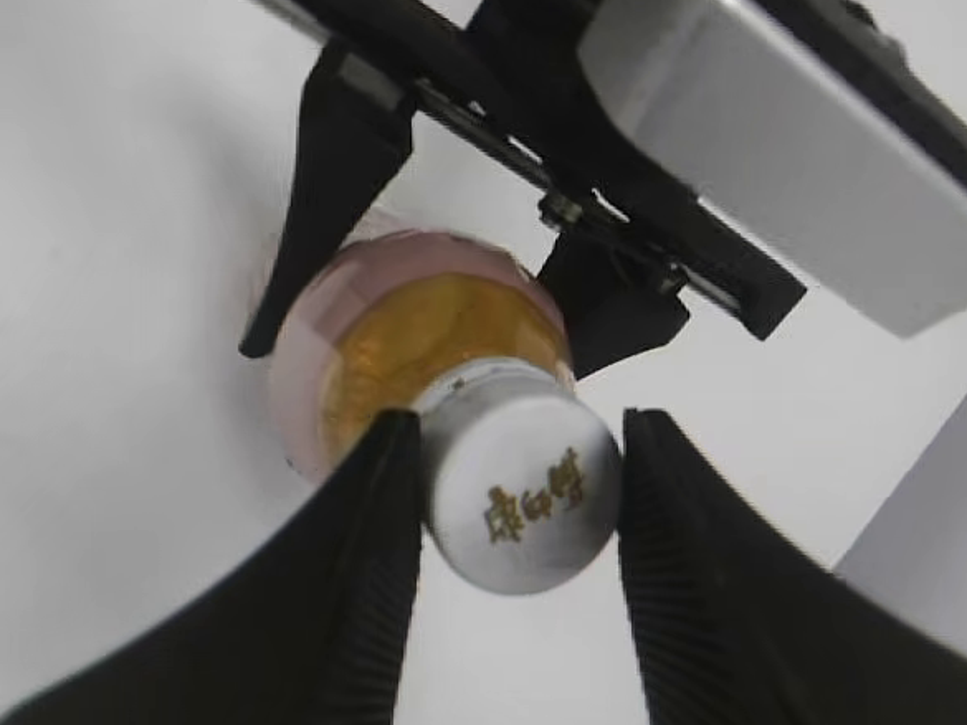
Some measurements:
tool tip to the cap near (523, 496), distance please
0.4 centimeters
